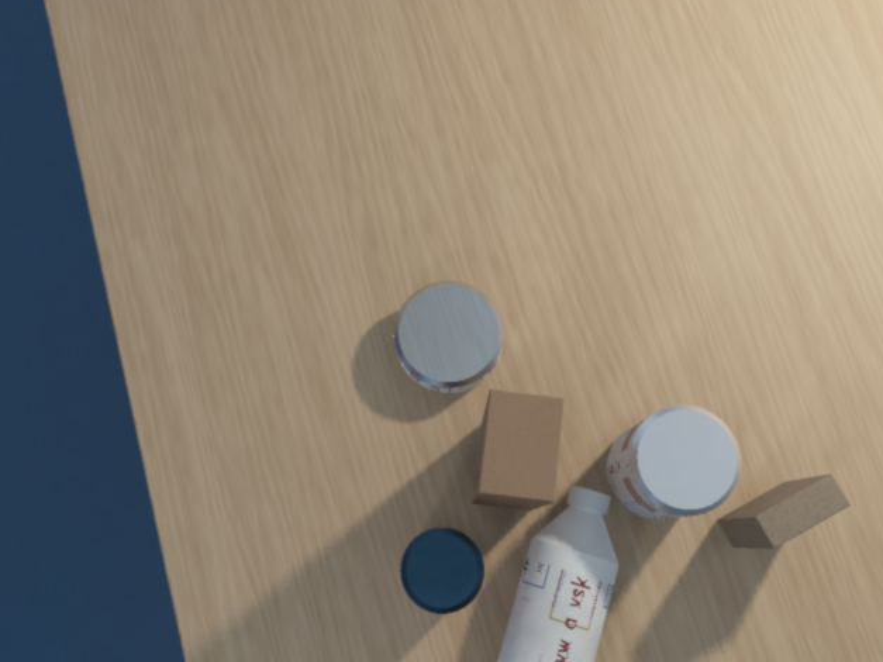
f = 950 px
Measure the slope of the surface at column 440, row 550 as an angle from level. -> 0 degrees
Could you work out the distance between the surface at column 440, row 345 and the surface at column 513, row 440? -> 175 mm
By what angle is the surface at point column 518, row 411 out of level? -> 0 degrees
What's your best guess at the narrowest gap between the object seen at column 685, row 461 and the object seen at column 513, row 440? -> 55 mm
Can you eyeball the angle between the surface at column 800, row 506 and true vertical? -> 90 degrees
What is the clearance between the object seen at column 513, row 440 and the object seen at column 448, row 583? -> 24 mm
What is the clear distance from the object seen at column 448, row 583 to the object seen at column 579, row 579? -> 29 mm
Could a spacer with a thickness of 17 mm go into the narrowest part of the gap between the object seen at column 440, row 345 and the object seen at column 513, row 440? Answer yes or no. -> yes
